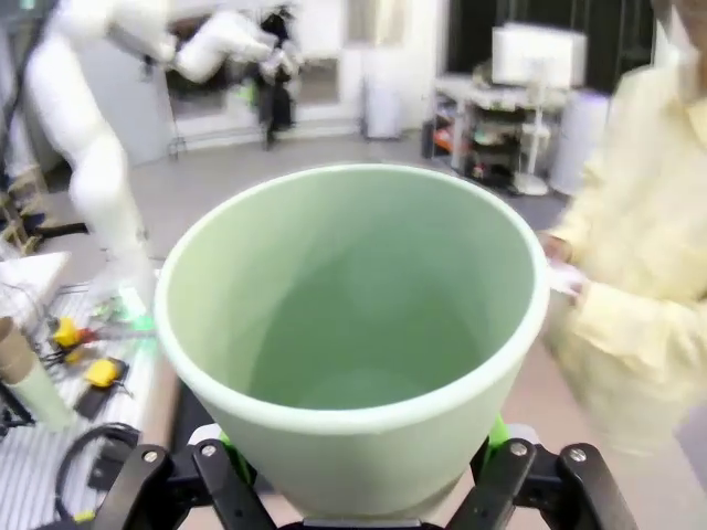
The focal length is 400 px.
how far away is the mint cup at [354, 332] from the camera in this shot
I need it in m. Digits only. 0.166
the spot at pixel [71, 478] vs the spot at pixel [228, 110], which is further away spot at pixel [228, 110]
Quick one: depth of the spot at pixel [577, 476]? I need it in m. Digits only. 0.087
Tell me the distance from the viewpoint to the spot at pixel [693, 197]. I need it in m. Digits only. 0.400
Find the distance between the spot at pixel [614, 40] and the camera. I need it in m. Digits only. 3.290
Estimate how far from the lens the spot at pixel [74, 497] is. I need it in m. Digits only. 0.490
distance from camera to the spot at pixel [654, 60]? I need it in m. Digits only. 3.182
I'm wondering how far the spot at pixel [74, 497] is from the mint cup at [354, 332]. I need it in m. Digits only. 0.687
